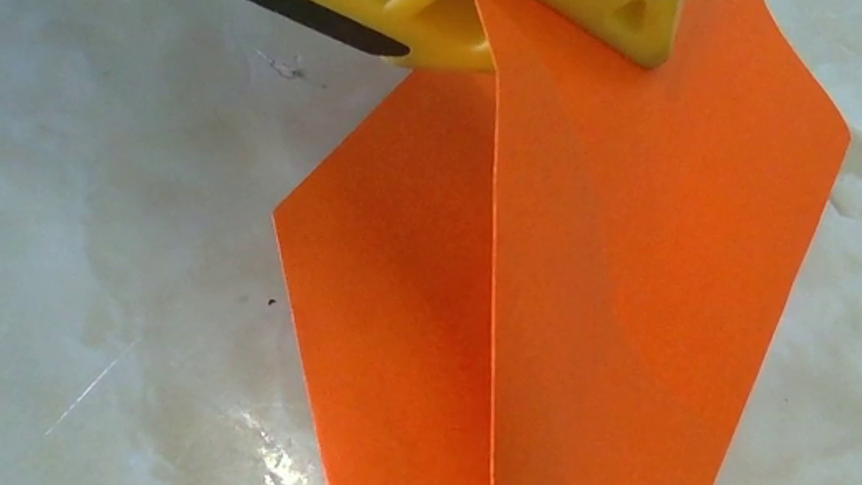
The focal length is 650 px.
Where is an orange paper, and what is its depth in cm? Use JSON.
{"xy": [536, 310], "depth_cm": 8.4}
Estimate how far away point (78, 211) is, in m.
0.117
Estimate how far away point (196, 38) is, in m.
0.137
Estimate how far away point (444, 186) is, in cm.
13.1
